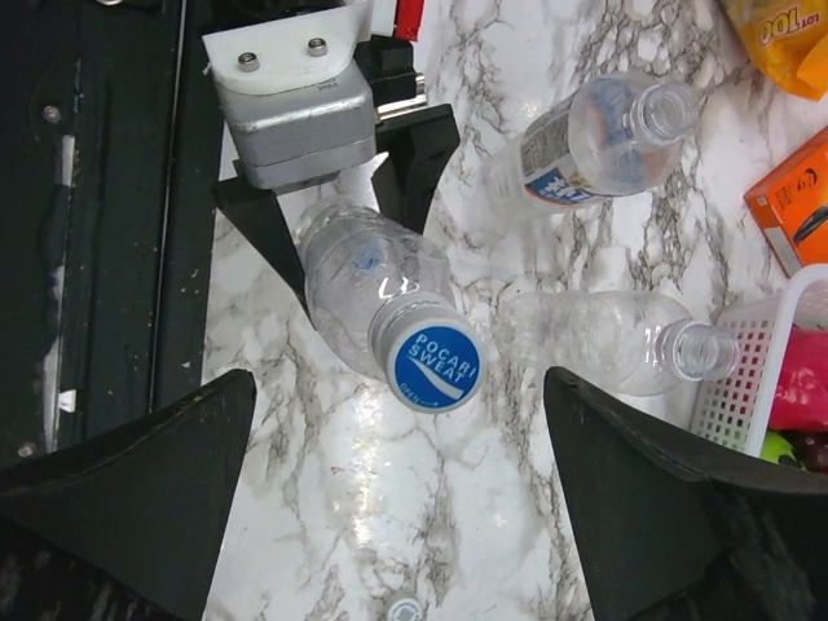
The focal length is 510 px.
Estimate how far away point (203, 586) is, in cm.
11.4
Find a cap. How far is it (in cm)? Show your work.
Location: (427, 348)
Edges: (400, 296), (456, 407)
Span in the image = √((456 − 400)² + (407 − 296)²) = 124 px
Actual span ≈ 3.8 cm
Distance = focal length × actual span / span in the image = 510 × 3.8 / 124 = 15.6 cm
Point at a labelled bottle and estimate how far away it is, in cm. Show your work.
Location: (608, 142)
Edges: (577, 91), (606, 198)
Span in the image = √((606 − 577)² + (198 − 91)²) = 111 px
Actual span ≈ 6.4 cm
Distance = focal length × actual span / span in the image = 510 × 6.4 / 111 = 29.4 cm
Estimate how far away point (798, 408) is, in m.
0.411
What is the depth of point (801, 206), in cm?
48.3
